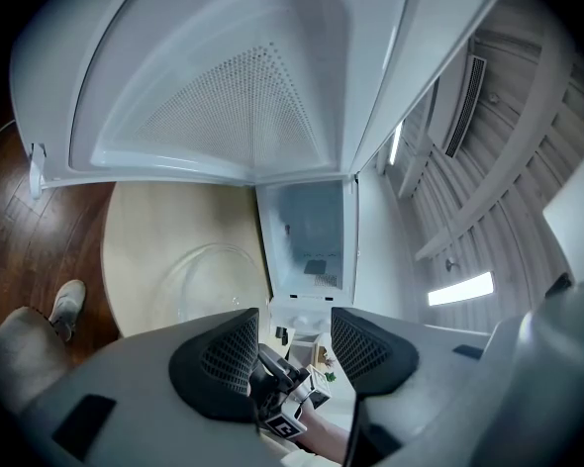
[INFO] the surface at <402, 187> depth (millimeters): 3049
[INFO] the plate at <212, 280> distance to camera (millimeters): 243
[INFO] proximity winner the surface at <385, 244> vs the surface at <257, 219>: surface at <257, 219>
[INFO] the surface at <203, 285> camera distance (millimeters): 223
